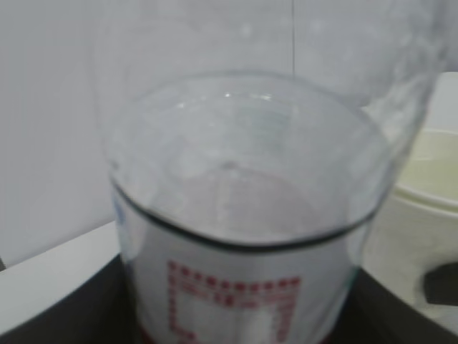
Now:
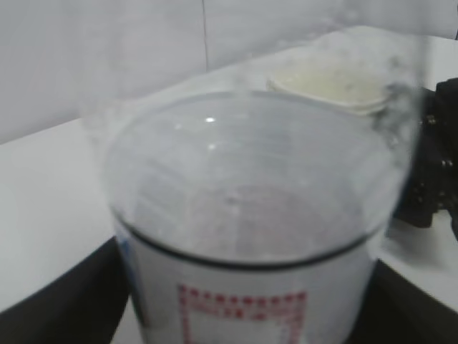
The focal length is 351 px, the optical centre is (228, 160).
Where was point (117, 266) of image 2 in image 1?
on the gripper
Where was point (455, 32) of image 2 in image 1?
out of view
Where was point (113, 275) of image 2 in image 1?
on the gripper
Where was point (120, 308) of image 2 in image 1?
on the gripper
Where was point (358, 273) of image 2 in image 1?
on the gripper
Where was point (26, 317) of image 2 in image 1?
on the gripper
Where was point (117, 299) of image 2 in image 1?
on the gripper
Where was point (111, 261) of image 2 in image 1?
on the gripper
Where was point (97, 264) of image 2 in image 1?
on the gripper
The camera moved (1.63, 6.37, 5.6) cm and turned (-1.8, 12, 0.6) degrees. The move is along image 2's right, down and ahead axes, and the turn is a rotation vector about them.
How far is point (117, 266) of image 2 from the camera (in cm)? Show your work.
Same point in image 1: it moves with the camera, so can't triangulate
Depth by eye ≈ 10.4 cm
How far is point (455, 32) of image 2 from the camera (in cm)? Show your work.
Same point in image 1: out of view, so can't triangulate
Depth by eye ≈ 72.5 cm
